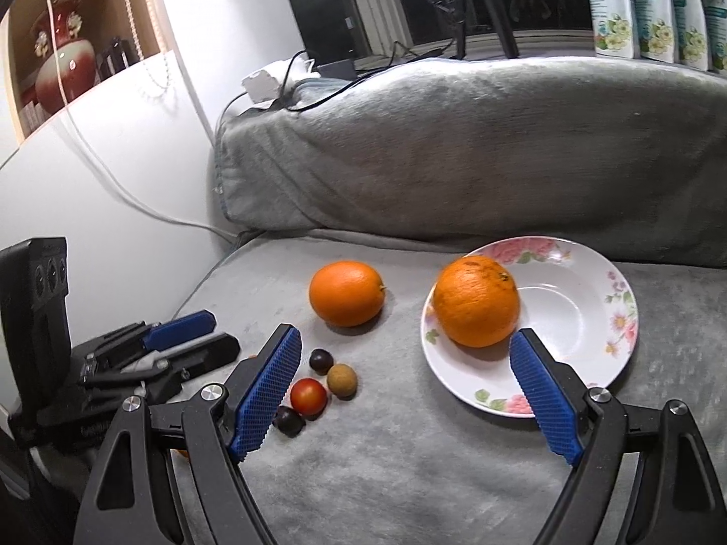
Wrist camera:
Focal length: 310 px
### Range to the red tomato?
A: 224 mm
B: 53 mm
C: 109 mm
A

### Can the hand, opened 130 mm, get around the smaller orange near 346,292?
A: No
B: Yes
B

